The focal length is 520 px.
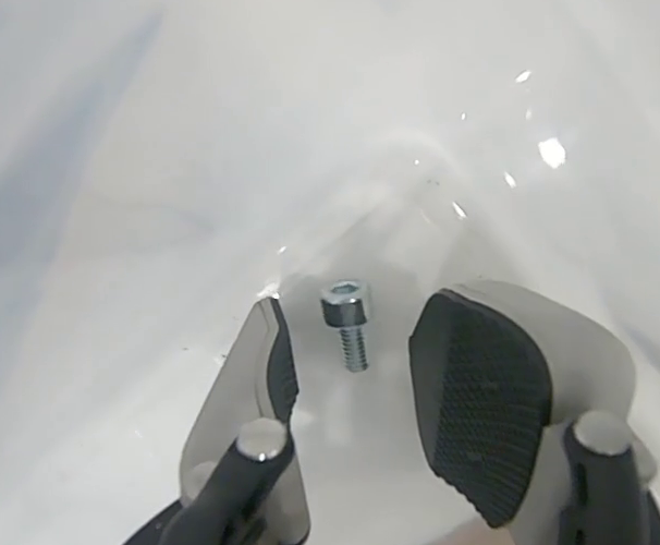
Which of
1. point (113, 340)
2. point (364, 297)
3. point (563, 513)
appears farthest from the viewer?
point (113, 340)

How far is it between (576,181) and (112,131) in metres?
0.11

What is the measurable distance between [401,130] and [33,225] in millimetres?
93

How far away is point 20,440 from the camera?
0.15 metres

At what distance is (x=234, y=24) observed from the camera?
0.12 metres

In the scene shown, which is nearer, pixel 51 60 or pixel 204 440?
pixel 204 440

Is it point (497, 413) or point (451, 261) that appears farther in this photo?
point (451, 261)

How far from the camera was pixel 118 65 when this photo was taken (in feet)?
0.40

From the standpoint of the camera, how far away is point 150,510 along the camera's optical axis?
14.6 centimetres

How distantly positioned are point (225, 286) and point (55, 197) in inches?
1.86

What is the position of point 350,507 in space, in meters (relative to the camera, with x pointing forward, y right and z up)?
(0.135, 0.007, -0.062)

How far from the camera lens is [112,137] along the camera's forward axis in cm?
12.6

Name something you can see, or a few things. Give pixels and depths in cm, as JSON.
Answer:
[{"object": "small silver bolt", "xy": [350, 325], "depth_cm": 11.4}]

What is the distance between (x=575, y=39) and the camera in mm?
104

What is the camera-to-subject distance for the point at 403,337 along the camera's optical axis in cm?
11.8

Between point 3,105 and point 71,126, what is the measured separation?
0.059 feet

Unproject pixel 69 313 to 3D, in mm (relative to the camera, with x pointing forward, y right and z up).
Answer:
(136, -66, -10)

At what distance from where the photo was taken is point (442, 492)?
0.13m
